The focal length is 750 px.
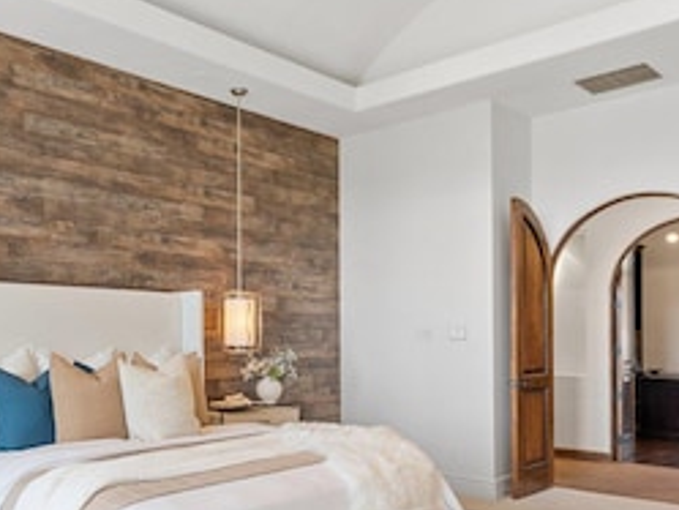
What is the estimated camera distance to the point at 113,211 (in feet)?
16.3

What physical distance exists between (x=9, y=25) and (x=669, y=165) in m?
4.81

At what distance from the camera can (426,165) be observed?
6.53 metres

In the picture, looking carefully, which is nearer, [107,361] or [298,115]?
[107,361]

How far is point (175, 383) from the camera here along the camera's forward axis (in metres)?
4.03

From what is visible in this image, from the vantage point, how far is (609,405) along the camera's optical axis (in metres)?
8.06

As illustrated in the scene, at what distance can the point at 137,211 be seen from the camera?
515 centimetres

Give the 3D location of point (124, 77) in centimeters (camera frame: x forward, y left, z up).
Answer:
(513, 153, 122)

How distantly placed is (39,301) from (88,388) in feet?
2.73

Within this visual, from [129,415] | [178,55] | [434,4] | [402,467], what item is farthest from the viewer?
[434,4]

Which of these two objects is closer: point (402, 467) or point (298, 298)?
point (402, 467)

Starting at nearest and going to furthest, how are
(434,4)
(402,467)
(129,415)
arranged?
1. (402,467)
2. (129,415)
3. (434,4)

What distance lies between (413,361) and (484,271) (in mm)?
965

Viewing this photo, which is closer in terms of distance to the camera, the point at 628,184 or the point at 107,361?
the point at 107,361

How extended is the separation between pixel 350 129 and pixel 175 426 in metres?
3.68

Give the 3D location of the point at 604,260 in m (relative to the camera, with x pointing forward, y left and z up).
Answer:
(8.40, -2.62, -0.11)

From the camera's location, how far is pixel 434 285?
638 cm

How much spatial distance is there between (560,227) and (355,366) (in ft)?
6.77

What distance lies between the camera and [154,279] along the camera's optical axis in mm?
5219

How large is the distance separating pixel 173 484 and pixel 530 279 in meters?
4.26

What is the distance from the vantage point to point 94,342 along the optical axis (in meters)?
4.52

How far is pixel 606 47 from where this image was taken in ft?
17.3

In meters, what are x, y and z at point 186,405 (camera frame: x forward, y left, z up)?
(3.99, 0.86, -0.83)
